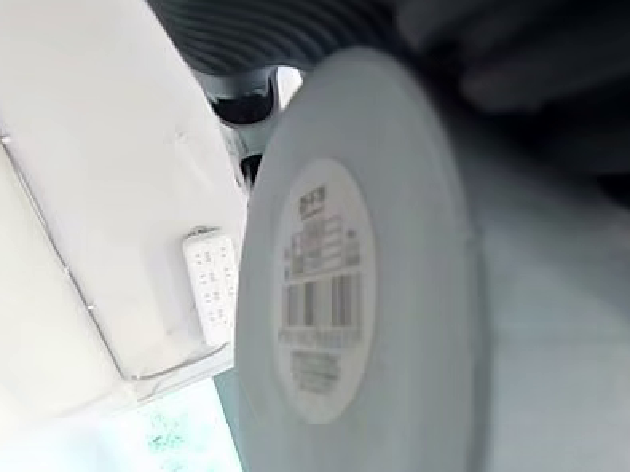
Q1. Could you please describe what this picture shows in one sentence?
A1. A blurry close-up of a pale grey, rounded object bearing a printed label with a barcode, with dark gripper parts at the top and a white power strip and a cable against a pale surface in the background.

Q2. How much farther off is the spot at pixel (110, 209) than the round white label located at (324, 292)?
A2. About 62.1 cm

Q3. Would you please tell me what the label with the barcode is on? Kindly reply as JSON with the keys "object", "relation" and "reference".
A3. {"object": "label with a barcode", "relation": "on", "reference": "pale grey rounded object"}

